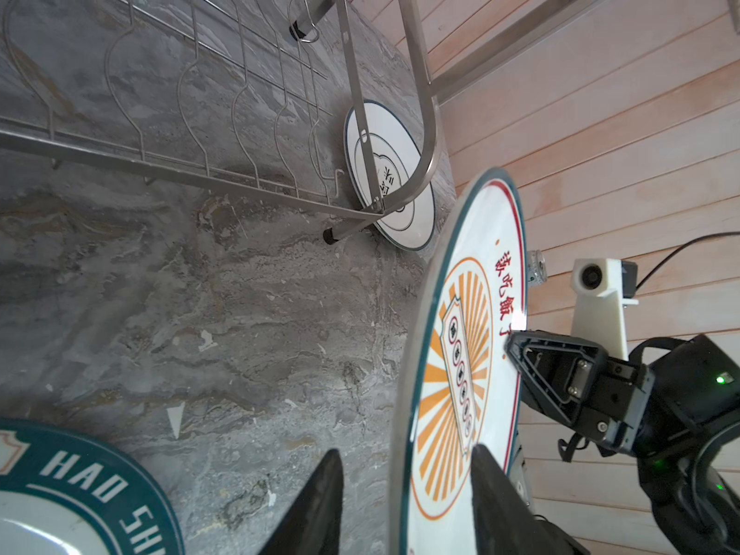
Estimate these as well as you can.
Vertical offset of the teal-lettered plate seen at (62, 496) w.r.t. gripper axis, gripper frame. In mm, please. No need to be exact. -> down by 66
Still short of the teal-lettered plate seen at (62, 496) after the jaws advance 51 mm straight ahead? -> no
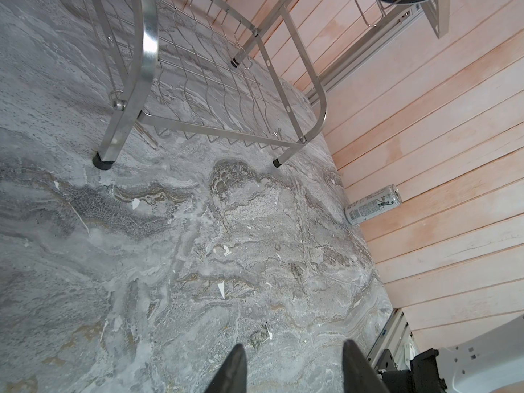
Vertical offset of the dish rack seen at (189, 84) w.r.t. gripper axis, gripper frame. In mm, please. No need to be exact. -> up by 89
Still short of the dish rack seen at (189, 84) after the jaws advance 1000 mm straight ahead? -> no
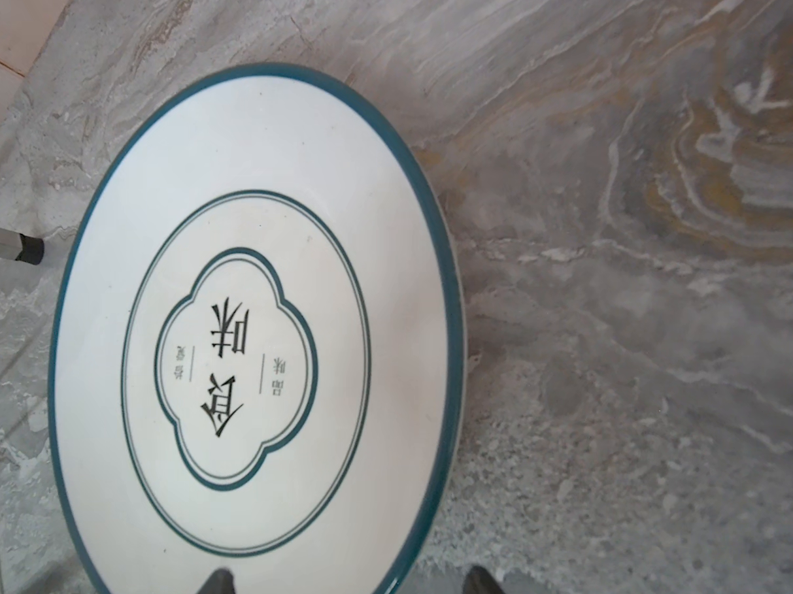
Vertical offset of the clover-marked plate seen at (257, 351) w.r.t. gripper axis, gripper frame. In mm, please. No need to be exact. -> up by 7
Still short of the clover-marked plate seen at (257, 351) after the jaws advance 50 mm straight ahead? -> yes
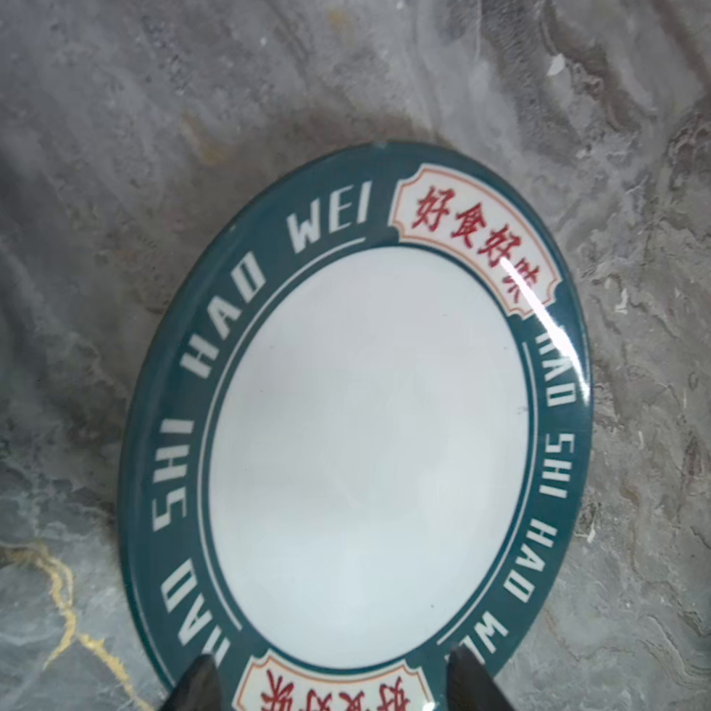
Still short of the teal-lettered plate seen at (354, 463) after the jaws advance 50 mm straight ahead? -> yes
